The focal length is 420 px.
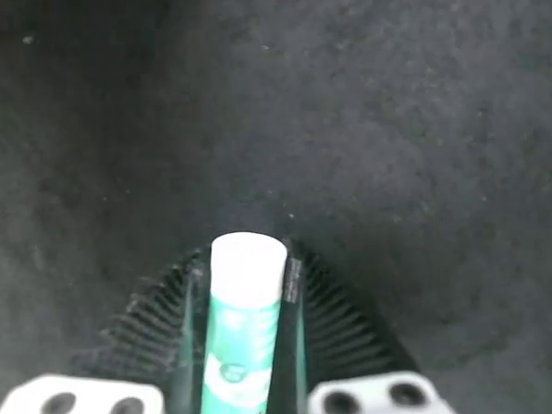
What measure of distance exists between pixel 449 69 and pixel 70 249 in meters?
0.122

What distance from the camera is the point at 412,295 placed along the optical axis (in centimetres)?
13.1

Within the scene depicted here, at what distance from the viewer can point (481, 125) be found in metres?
0.111

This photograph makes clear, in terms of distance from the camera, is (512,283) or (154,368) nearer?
(154,368)

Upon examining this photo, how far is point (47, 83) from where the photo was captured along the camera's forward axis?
114 millimetres

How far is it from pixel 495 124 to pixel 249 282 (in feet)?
0.254

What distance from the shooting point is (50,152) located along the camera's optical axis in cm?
12.1

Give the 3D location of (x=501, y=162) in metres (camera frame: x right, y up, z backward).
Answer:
(0.061, 0.012, -0.115)

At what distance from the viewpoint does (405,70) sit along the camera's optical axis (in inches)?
4.24

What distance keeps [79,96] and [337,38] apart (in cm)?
7.1

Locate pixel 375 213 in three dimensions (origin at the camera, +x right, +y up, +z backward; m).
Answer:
(0.028, -0.002, -0.119)

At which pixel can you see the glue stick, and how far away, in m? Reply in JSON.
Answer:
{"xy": [244, 327], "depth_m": 0.119}

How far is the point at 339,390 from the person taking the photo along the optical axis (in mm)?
83

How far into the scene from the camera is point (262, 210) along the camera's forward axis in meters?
0.122

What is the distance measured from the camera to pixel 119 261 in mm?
133

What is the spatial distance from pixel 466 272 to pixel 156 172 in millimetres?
96
